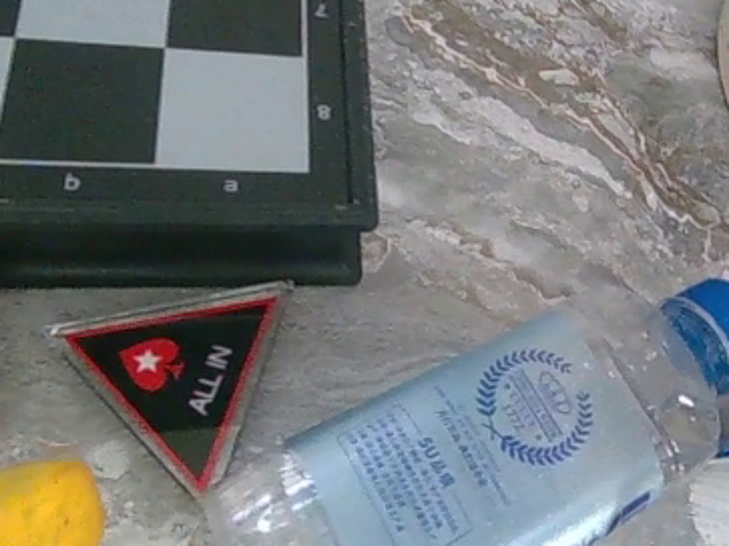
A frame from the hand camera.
Measured only along the gripper's pointing direction, how far away from the fingertips is the blue-capped bottle at (470, 486)?
Answer: Estimated 63 mm.
What left-right shift would put the TCP in line with the blue-capped bottle at (470, 486)?
Answer: Best guess: 4 mm to the left.
